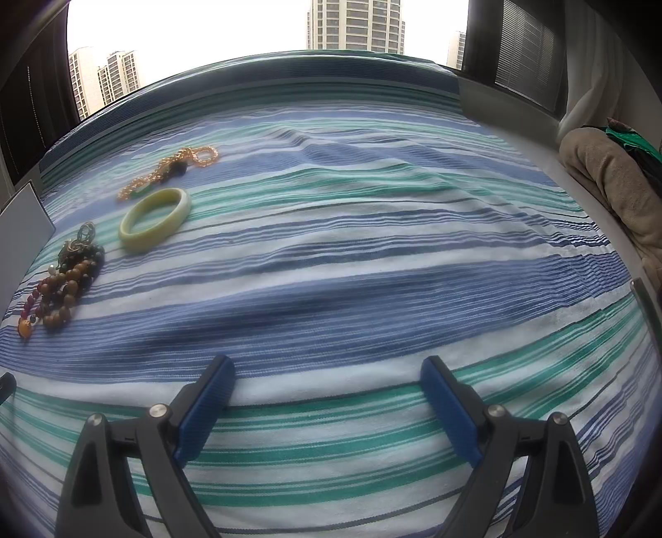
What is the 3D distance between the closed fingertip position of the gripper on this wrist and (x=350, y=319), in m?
0.022

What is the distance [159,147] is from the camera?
0.331 metres

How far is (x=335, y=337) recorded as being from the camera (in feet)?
0.397

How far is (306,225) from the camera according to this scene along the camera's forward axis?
0.172 m

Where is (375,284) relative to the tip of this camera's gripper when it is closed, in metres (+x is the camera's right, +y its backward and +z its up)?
(0.026, -0.011, 0.036)

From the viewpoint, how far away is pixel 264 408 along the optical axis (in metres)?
0.099

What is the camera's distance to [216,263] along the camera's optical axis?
0.151 m

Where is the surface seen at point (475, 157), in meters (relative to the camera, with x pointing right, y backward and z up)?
(0.205, -0.276, 0.177)

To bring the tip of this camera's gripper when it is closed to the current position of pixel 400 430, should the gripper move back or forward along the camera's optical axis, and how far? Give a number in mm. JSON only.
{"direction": "back", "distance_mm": 37}

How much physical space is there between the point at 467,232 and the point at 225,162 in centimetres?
25.8

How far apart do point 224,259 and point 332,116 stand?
34.8 cm

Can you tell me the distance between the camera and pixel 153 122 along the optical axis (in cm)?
38.5

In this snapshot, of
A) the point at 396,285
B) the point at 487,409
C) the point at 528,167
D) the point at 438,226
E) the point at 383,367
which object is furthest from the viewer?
the point at 528,167

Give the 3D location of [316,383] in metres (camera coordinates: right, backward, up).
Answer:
(-0.005, -0.107, -0.043)

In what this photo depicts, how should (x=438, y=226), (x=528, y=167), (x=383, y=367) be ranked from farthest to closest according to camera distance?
1. (x=528, y=167)
2. (x=438, y=226)
3. (x=383, y=367)

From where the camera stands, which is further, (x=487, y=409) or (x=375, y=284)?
(x=375, y=284)

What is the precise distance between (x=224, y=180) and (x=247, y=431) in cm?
22.2

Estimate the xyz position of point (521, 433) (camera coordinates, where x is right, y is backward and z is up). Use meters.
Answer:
(0.062, -0.052, -0.047)

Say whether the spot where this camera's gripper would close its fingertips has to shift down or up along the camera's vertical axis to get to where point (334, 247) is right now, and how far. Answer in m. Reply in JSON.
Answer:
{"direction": "up", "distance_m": 0.060}

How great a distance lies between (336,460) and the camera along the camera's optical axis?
0.086 metres

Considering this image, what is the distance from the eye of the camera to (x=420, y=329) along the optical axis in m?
0.123

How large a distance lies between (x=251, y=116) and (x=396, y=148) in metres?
0.294

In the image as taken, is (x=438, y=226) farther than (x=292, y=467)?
Yes

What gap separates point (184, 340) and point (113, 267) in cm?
11.4

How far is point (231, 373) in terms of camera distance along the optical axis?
0.104m

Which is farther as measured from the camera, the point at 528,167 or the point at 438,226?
the point at 528,167

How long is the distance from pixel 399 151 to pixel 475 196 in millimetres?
107
